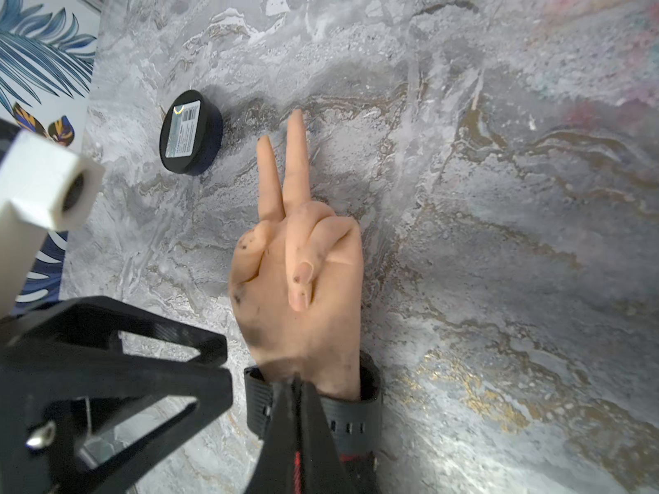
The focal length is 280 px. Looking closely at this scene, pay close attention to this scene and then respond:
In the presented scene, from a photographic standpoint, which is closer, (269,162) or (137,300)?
(269,162)

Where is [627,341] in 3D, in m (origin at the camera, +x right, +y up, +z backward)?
(0.127, -0.038, -0.135)

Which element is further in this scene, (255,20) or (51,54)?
(51,54)

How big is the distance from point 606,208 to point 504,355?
7.9 centimetres

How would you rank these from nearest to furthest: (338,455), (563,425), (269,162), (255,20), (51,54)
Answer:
(338,455), (563,425), (269,162), (255,20), (51,54)

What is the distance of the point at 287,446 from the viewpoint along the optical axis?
0.066m

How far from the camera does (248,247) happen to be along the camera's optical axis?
0.522 feet

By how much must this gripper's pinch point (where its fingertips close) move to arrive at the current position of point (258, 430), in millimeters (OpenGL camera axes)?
(-28, -42, -49)

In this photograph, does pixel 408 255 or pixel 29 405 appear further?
pixel 408 255

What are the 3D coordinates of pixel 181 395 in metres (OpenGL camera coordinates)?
(-0.057, -0.053, -0.102)

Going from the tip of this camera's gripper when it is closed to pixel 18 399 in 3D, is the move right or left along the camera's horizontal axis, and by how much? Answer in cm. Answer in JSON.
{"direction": "left", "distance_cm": 8.0}

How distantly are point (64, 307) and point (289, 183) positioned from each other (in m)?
0.128

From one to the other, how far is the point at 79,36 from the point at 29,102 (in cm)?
16.0

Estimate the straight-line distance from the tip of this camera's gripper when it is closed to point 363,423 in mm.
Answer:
61

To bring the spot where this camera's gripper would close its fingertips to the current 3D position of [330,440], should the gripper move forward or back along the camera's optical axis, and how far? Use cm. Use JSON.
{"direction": "back", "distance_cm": 2.7}

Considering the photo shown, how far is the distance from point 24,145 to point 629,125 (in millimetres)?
254

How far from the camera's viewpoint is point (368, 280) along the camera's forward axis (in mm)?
188

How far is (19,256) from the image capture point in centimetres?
9.4

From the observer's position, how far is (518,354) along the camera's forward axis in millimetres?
150

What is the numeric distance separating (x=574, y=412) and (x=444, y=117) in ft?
0.509

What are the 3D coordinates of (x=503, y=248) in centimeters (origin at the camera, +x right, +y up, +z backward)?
(9.1, 0.0, -15.8)

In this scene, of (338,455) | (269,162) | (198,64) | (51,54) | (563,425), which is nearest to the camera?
(338,455)

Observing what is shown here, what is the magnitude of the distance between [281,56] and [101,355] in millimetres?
257

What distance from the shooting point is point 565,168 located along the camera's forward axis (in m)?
0.150

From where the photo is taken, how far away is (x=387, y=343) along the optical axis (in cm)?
17.8

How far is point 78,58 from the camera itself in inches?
19.11

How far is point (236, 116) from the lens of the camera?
0.266 meters
